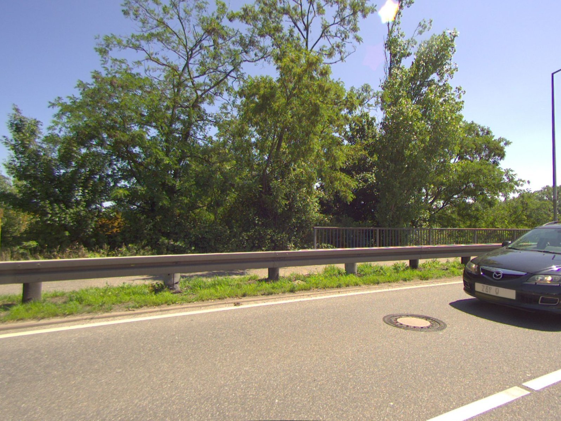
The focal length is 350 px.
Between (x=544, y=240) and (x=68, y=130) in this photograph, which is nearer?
(x=544, y=240)

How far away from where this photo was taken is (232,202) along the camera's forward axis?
11.7 metres

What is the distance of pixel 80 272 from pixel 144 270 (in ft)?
2.91

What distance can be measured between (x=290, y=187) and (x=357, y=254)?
14.9 ft

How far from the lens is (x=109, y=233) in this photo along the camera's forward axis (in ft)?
31.5

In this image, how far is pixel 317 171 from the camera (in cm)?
982

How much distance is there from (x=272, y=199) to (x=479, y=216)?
13789 millimetres

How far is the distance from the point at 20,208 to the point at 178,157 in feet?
13.7

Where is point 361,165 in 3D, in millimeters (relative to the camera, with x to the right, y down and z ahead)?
(4306, -2290, 18250)

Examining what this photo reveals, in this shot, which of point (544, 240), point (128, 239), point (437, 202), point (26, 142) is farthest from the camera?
point (437, 202)

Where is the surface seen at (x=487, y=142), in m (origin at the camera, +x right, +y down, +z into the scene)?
(11.46, -3.57, 18.79)

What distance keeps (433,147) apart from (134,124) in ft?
34.5

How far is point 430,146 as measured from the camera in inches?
511

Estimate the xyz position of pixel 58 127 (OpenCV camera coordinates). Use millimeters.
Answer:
(-6876, -2481, 10897)

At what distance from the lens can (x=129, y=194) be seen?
9.77 meters

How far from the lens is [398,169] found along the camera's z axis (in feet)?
41.1

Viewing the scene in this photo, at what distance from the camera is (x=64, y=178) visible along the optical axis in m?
8.70

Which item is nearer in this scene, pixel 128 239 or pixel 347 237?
pixel 128 239

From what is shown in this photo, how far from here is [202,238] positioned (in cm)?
1027

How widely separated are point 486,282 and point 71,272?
6.58m

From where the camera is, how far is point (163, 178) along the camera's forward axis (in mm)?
9710

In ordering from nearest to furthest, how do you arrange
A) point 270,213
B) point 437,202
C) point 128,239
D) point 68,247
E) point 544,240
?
point 544,240 < point 68,247 < point 128,239 < point 270,213 < point 437,202

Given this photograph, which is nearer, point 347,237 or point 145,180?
point 145,180
